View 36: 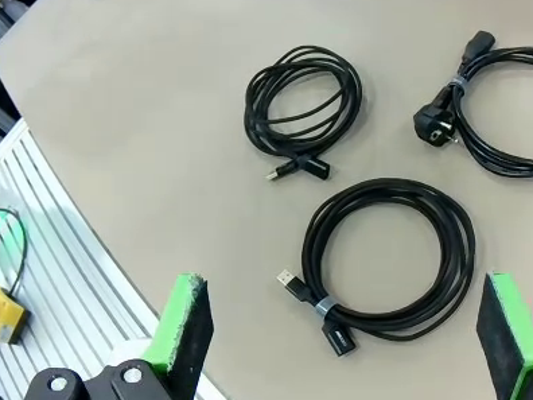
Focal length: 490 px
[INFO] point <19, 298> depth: 31.6 inches.
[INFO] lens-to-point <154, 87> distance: 26.0 inches.
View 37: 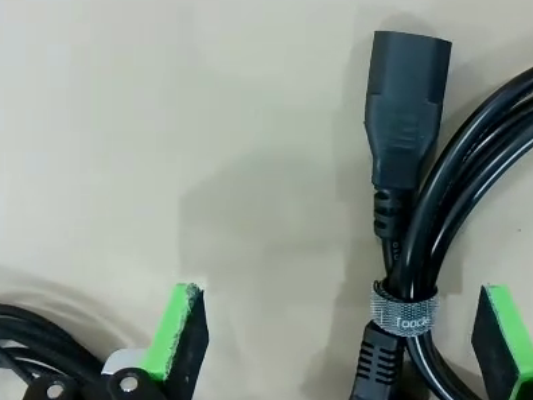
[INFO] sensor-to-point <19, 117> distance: 6.3 inches.
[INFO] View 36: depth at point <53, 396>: 4.1 inches.
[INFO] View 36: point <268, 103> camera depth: 21.8 inches.
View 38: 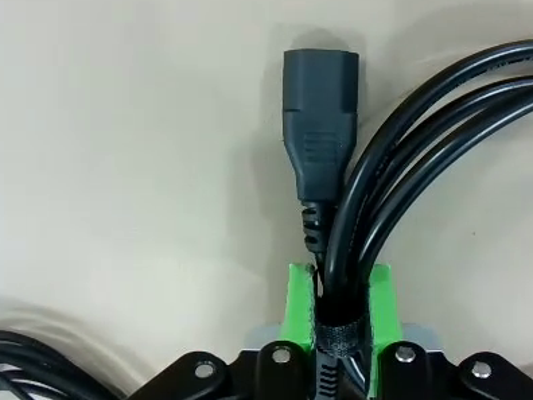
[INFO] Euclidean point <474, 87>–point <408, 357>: 3.3 inches.
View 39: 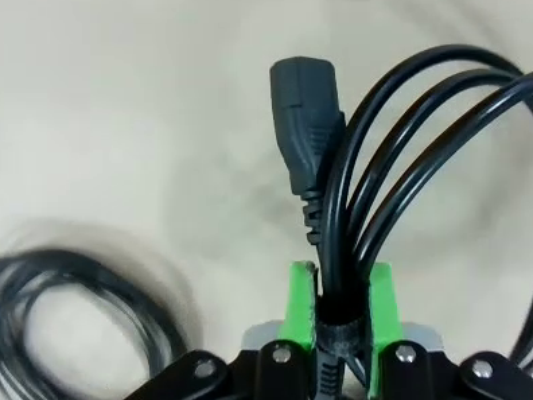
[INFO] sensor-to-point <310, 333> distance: 4.9 inches.
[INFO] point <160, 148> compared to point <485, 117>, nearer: Point <485, 117>.
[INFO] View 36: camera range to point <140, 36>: 28.6 inches.
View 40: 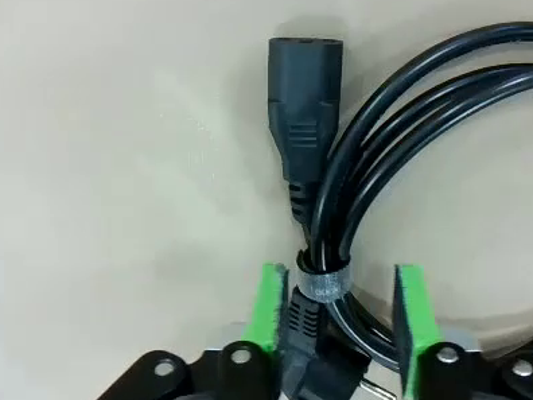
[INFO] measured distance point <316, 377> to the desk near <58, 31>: 6.3 inches.
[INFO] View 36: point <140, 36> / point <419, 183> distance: 20.0 inches.
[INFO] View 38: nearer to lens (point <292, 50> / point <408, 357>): Point <408, 357>.
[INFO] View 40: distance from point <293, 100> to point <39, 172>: 4.3 inches.
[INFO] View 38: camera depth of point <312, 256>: 6.6 inches.
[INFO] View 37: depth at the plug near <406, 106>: 5.0 inches.
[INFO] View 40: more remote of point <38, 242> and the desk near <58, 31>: Point <38, 242>.
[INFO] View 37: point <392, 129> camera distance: 5.1 inches.
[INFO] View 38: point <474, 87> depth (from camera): 5.4 inches.
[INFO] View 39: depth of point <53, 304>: 11.1 inches.
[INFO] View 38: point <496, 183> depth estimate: 6.0 inches.
